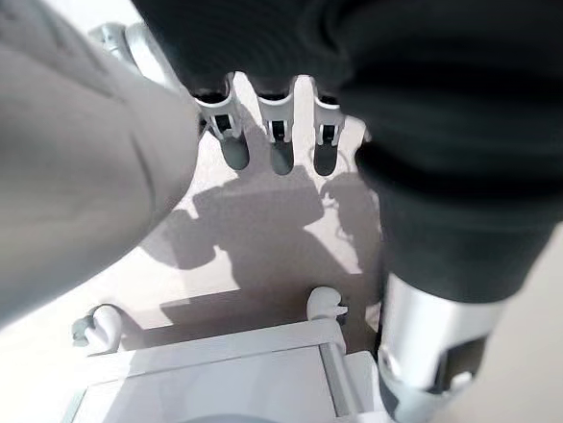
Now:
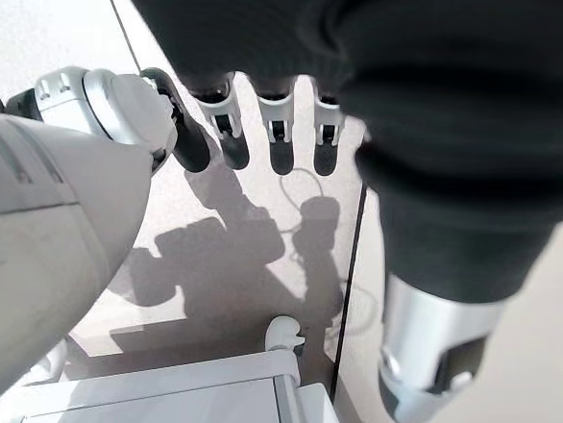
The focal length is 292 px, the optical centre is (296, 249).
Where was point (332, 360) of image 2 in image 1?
[375, 330]
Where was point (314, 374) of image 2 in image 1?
[359, 342]
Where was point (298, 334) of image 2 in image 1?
[339, 303]
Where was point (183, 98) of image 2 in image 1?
hidden
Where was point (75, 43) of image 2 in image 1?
[100, 11]
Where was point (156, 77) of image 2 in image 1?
hidden
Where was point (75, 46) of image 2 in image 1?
[101, 15]
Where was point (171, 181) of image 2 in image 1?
[205, 152]
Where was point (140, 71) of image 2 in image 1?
hidden
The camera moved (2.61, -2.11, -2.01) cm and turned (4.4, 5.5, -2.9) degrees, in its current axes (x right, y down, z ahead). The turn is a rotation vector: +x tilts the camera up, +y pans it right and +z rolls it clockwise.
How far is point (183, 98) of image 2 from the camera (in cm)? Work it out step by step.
In image 1: hidden, so can't triangulate
Depth ~ 59.2 cm
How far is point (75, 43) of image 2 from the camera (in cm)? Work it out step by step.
In image 1: (100, 11)
Lens distortion: too large to triangulate
Depth ~ 51.5 cm
